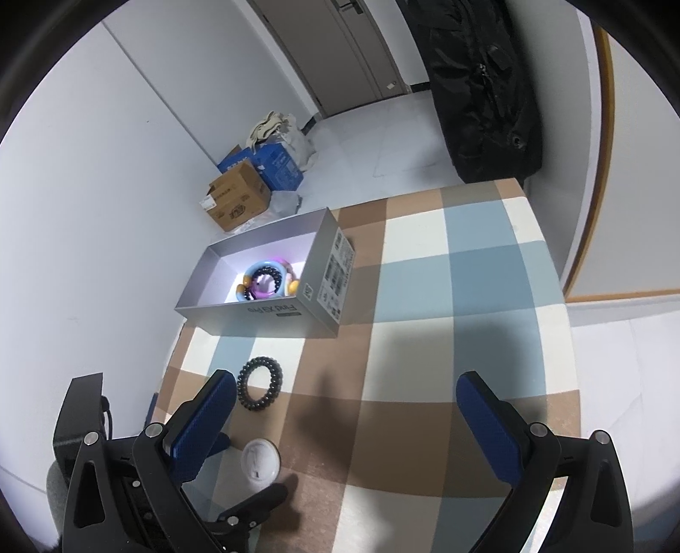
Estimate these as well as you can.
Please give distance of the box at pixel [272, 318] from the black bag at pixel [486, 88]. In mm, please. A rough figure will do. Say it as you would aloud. three hundred ninety-two millimetres
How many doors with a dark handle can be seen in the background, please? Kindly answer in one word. One
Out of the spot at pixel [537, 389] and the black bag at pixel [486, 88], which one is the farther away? the black bag at pixel [486, 88]
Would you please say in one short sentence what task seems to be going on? The gripper seems to be sorting small items on the table, perhaps putting bracelets into the open box.
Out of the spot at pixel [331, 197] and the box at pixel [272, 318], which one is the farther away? the spot at pixel [331, 197]
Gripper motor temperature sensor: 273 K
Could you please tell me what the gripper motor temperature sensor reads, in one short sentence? The gripper motor temperature sensor reads 273 K.
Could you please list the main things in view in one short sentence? There is a checked tabletop with an open grey box of bracelets and rings, a dark beaded bracelet and a white round object, with a black bag, a door and more boxes behind.
